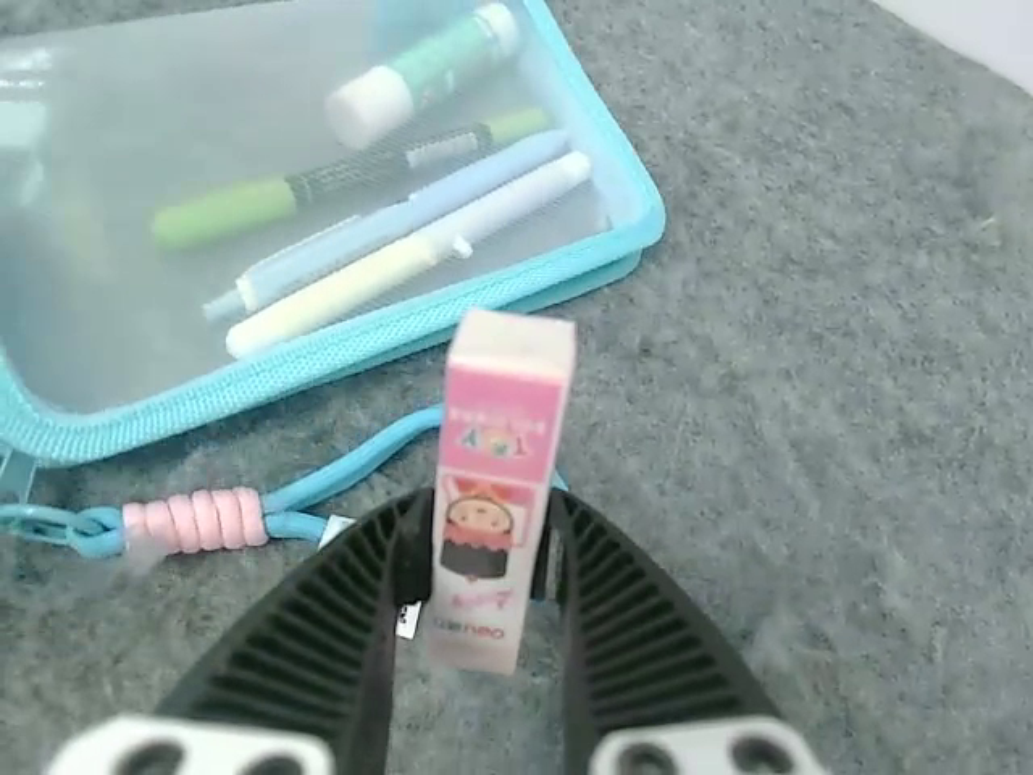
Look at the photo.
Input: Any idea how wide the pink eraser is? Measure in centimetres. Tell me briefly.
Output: The width of the pink eraser is 1.7 centimetres.
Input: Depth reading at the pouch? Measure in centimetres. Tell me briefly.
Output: The camera is separated from the pouch by 23.1 centimetres.
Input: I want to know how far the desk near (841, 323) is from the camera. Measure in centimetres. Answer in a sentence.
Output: In camera coordinates, the desk has a depth of 27.7 centimetres.
